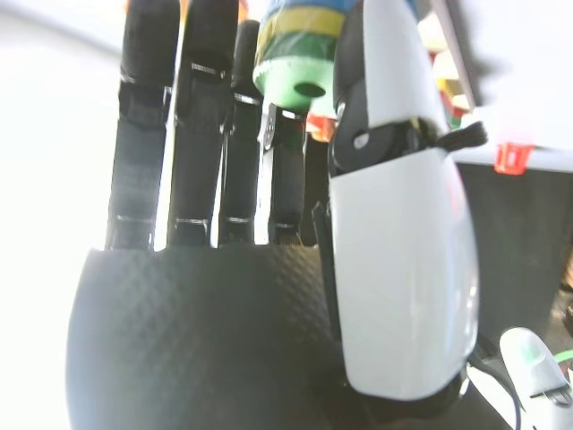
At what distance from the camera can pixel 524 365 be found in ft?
0.71

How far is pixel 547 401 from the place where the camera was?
0.696 feet

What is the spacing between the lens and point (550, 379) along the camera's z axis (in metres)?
0.21
